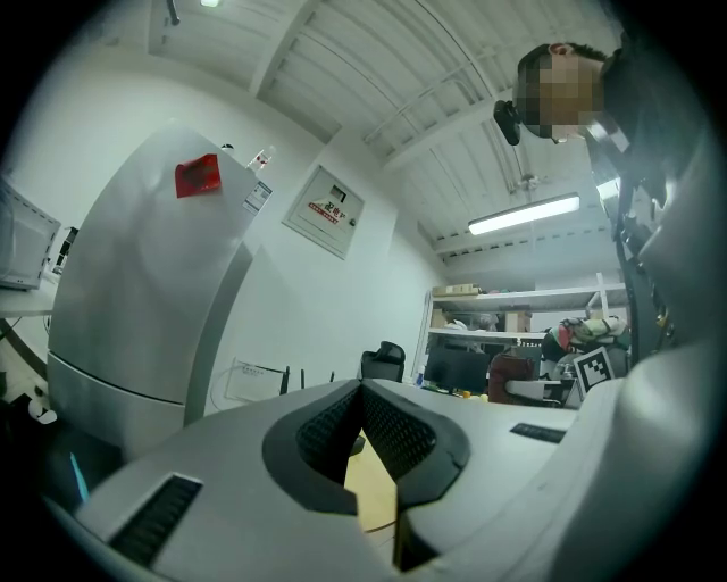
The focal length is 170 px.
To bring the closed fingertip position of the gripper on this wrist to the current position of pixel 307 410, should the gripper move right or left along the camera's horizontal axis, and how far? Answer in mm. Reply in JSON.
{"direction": "left", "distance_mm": 34}

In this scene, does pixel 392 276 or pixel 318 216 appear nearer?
pixel 318 216

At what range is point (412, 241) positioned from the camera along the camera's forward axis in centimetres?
217.9

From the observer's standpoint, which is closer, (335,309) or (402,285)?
(335,309)

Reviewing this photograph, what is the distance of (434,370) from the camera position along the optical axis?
1.580 meters

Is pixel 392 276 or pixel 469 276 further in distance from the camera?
pixel 469 276

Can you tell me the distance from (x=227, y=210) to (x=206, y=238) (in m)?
0.118

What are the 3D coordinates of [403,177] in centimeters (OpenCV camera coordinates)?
(47.8, -132.2, 175.7)

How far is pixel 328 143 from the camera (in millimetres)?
1130

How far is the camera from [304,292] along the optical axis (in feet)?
3.203

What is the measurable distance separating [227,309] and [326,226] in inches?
30.29

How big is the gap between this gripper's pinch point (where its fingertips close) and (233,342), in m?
0.899

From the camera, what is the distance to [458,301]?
2001 mm

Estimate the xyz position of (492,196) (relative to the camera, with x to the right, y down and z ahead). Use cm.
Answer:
(151.9, -111.8, 157.7)

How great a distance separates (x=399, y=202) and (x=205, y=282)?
5.810 feet

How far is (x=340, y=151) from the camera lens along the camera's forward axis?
1202mm

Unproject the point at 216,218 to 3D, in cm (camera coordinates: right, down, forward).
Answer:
(-47.6, -23.7, 43.4)

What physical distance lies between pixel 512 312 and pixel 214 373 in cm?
269.7

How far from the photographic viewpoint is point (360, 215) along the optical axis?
129.7cm

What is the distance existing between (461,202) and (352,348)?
6.911ft

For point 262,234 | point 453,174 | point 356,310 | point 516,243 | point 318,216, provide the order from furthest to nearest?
point 516,243 → point 453,174 → point 356,310 → point 318,216 → point 262,234

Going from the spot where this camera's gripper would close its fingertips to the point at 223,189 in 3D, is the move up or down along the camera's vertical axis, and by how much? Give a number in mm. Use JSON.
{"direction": "up", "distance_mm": 398}

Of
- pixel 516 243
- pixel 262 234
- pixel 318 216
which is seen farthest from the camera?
pixel 516 243

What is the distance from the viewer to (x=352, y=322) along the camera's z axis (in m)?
1.187

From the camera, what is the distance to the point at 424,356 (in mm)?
1953

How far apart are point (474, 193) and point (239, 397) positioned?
108.20 inches

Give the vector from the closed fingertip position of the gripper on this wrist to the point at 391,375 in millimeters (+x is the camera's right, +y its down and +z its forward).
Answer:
(237, 670, 1263)
